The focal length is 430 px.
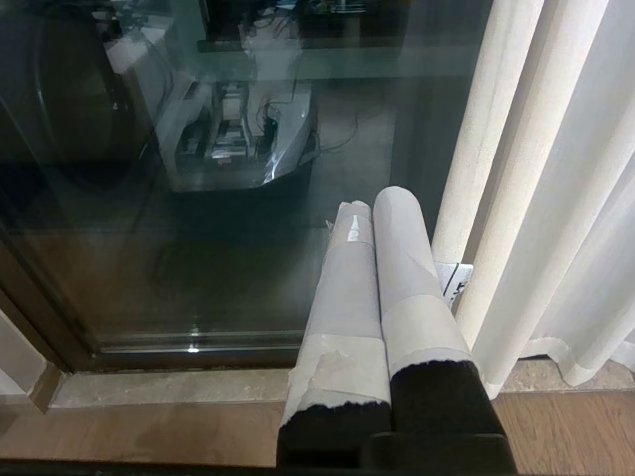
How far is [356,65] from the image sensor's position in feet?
1.824

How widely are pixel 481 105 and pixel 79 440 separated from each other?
101.6 cm

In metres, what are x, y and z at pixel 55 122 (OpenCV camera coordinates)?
(-0.374, -0.165, 0.632)

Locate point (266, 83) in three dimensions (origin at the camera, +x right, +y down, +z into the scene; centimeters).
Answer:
(-6.7, -20.5, 58.0)

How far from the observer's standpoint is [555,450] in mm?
835

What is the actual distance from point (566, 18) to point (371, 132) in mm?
298

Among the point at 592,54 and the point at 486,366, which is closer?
the point at 592,54

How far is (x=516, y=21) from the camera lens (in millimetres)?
361

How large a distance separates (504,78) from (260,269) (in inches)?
22.29

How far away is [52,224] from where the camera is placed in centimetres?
77.2

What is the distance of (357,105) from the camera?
593 millimetres

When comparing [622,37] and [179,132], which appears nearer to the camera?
[622,37]

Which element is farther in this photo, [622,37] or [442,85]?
[442,85]

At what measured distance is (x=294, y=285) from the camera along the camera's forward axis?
0.871m

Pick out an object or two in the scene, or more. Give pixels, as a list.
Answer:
- small white label (458, 281)

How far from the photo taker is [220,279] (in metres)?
0.865

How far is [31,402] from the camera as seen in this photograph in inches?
38.40

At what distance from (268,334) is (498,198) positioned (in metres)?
0.647
